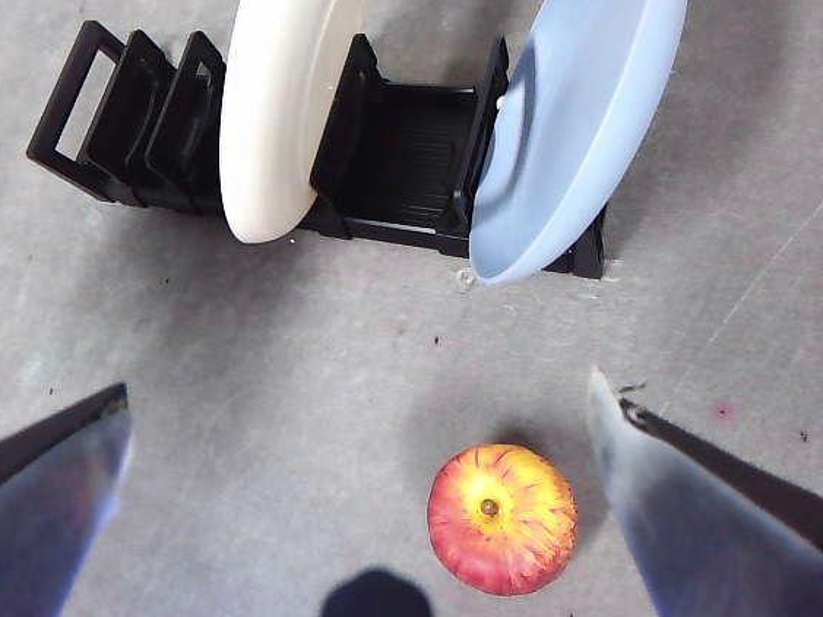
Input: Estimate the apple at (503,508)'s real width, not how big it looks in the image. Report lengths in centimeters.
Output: A grasp on the apple at (503,508) requires a jaw opening of about 6.9 centimeters.
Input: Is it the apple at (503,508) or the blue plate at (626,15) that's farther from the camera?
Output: Between the blue plate at (626,15) and the apple at (503,508), the one that lies farther from the camera is the apple.
